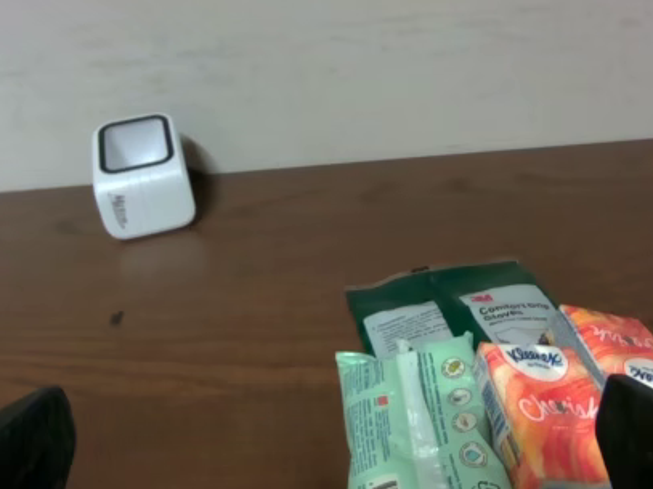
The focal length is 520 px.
<question>How far across, left or right, is the small orange packet @ (539, 390) from the jaws?</question>
<answer>The side-to-side move that centers the gripper on the small orange packet @ (539, 390) is 4.0 inches right.</answer>
<question>The pale green wipes packet @ (429, 481), left of the hand or right of it?</question>
<answer>The side of the gripper that the pale green wipes packet @ (429, 481) is on is the right.</answer>
<question>After going 2.8 inches forward, am I still short of the pale green wipes packet @ (429, 481)? (yes/no)</question>
<answer>yes</answer>
<question>Distance the end effector must still advance to draw even with the small orange packet @ (539, 390)?</question>
<answer>The approach depth from the fingertips to the small orange packet @ (539, 390) is about 4.8 inches.</answer>
